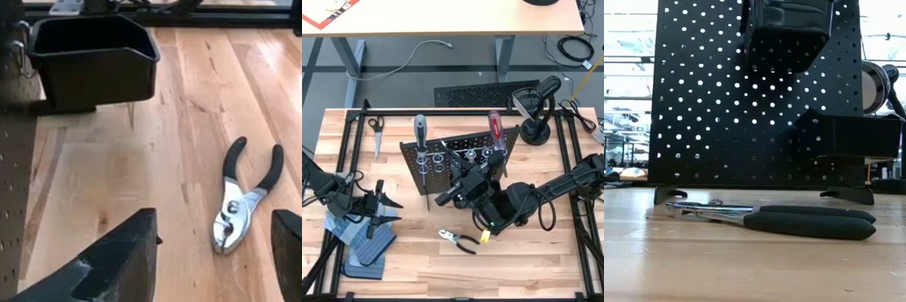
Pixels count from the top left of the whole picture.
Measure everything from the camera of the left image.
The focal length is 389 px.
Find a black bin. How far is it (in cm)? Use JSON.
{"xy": [91, 57], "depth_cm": 31.5}
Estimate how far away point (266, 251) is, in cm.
29.1
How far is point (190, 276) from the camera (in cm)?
27.0
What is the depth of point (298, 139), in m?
0.416
